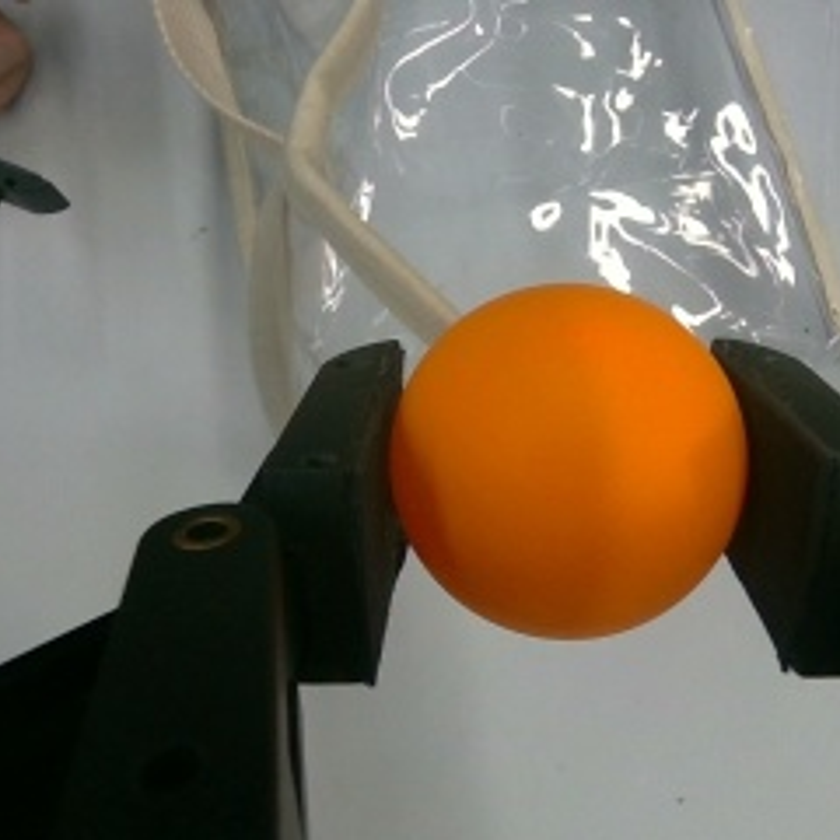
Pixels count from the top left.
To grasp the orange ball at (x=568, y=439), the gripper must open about 4 centimetres.
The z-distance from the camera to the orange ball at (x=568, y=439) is 8 centimetres.
